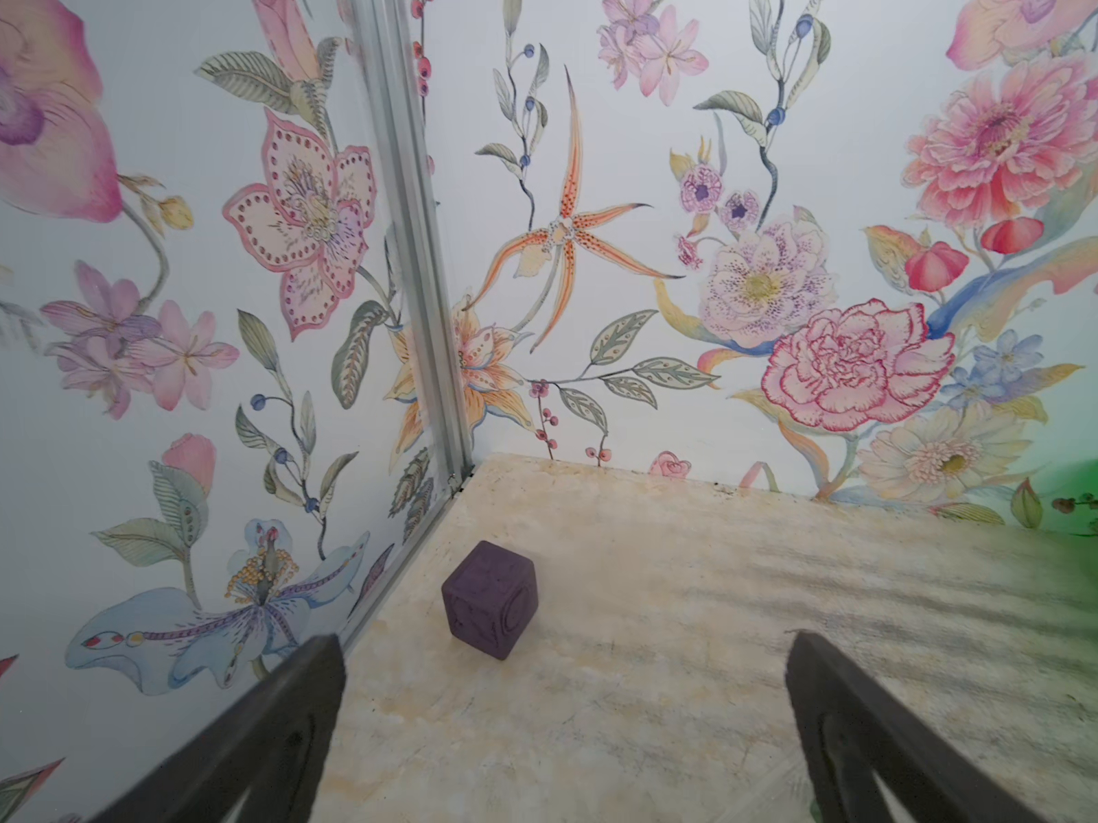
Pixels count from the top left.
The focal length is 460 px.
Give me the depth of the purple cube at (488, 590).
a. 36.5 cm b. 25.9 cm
a
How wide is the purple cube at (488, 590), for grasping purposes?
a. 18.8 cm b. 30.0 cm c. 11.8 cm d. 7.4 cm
d
